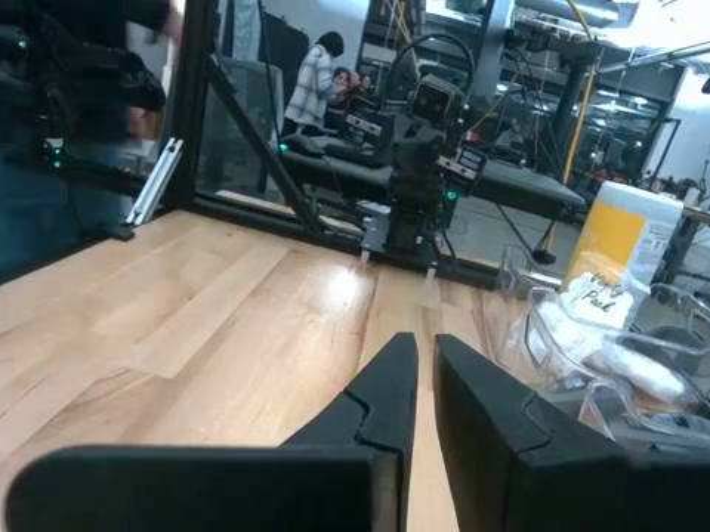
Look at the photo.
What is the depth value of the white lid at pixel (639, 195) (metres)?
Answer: Approximately 0.596 metres.
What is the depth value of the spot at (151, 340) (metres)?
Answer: Approximately 0.422 metres.
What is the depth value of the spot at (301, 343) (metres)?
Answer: Approximately 0.474 metres.
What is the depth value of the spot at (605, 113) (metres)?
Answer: Approximately 4.917 metres.
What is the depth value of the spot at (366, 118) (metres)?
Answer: Approximately 0.619 metres.
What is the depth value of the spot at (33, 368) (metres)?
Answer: Approximately 0.357 metres.
